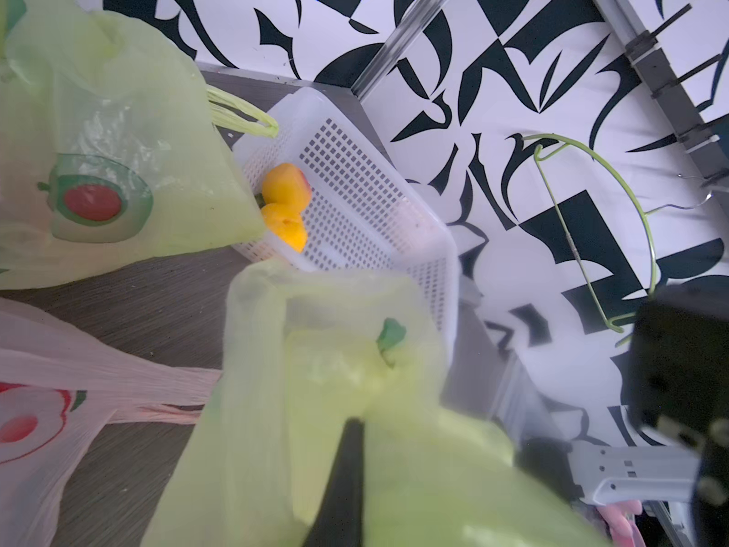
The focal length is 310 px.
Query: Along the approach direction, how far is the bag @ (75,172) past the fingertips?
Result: 9cm
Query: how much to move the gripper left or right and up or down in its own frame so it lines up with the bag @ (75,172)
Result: left by 14cm; up by 6cm
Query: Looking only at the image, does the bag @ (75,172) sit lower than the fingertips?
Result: no
